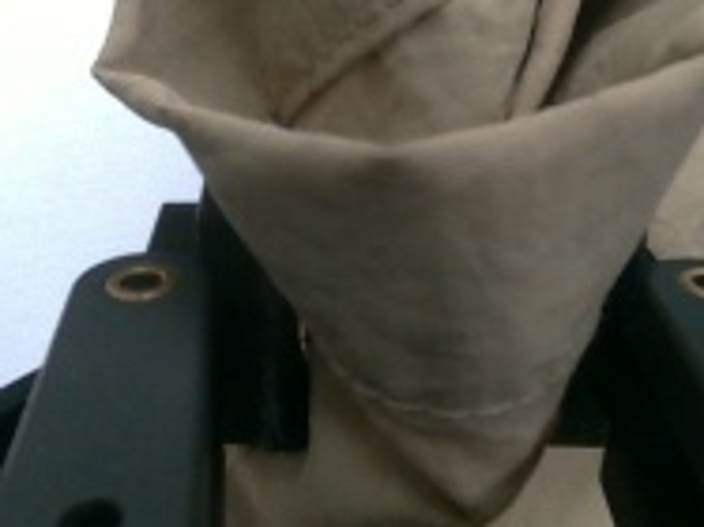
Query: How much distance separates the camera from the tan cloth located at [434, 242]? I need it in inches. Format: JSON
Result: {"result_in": 2.7}
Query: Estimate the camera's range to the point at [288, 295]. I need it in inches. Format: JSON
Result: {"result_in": 3.1}
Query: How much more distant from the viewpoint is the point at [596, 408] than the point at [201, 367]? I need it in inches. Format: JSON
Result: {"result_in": 0.8}
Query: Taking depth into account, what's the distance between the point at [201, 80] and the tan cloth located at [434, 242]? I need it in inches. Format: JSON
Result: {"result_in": 1.4}
